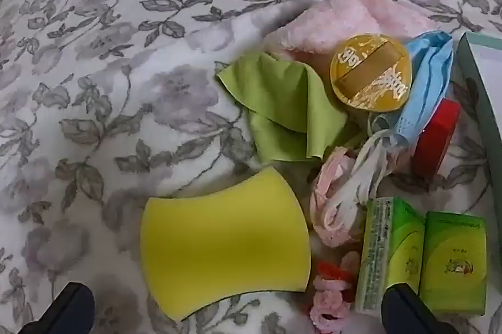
Could you tell me the width of the yellow sponge? Use a full sentence. -> From the image, the width of the yellow sponge is estimated at 2.4 inches.
Tell me how far into the scene the yellow sponge sits, measured from the camera. Use a full sentence. -> The yellow sponge is at a depth of 7.4 inches.
What would a ruler say the yellow sponge is, lengthwise? Use a full sentence. -> The actual length of the yellow sponge is close to 3.8 inches.
Could you estimate how far the light blue face mask located at column 392, row 131 is from the camera? Use a full sentence. -> By my estimate, the light blue face mask located at column 392, row 131 is 6.8 inches from the camera.
What's the depth of the green cloth located at column 297, row 119 in this frame? Use a full sentence. -> From where the picture was taken, the green cloth located at column 297, row 119 is about 9.1 inches away.
What's the distance between the green cloth located at column 297, row 119 and the yellow sponge located at column 242, row 239? Use a full sentence. -> Measured in 3D, the distance from the green cloth located at column 297, row 119 to the yellow sponge located at column 242, row 239 is 3.8 inches.
